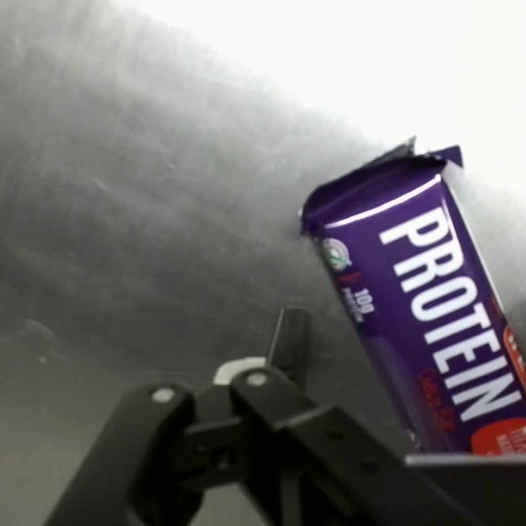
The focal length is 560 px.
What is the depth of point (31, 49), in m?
0.151
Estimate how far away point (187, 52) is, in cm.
15.3
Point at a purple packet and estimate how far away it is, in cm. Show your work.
Position in the image: (385, 226)
Edges: (360, 337), (495, 294)
Span in the image = √((495 - 360)² + (337 - 294)²) = 142 px
Real span ≈ 3.8 cm
Distance from the camera = focal length × real span / span in the image = 560 × 3.8 / 142 = 15.0 cm
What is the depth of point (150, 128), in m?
0.156
